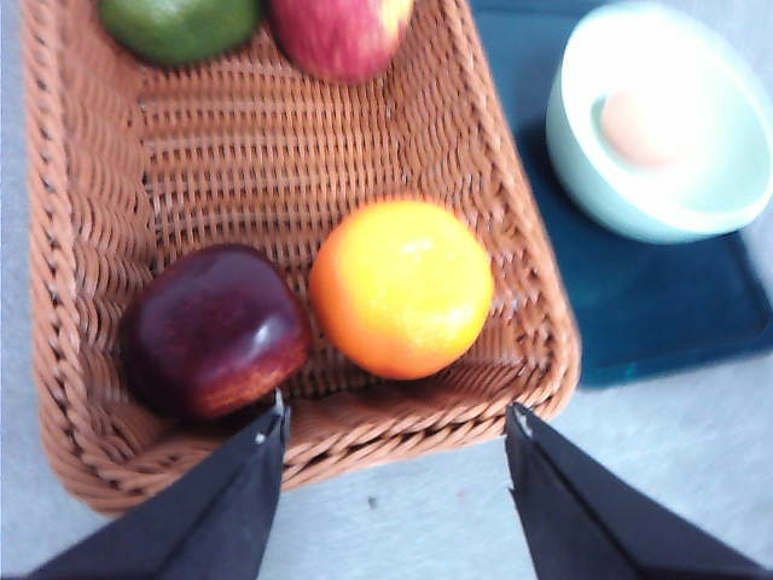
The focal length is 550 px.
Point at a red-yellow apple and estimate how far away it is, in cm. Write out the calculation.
Position in the image: (344, 41)
Edge pixels: (279, 41), (400, 41)
Span in the image = 400 - 279 = 121 px
Physical span ≈ 6.1 cm
Depth = focal length · physical span / span in the image = 550 · 6.1 / 121 = 27.7 cm
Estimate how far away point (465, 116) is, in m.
0.271
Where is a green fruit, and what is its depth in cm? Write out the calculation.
Position in the image: (173, 33)
Edge pixels: (109, 32), (251, 32)
Span in the image = 251 - 109 = 142 px
Physical span ≈ 6.4 cm
Depth = focal length · physical span / span in the image = 550 · 6.4 / 142 = 24.8 cm
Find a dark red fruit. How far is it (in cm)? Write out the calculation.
Position in the image: (215, 332)
Edge pixels: (133, 391), (284, 282)
Span in the image = √((284 - 133)² + (391 - 282)²) = 186 px
Physical span ≈ 6.7 cm
Depth = focal length · physical span / span in the image = 550 · 6.7 / 186 = 19.8 cm
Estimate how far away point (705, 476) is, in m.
0.302
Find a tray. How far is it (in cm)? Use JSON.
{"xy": [658, 308], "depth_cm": 33.0}
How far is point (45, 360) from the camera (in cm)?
17.3
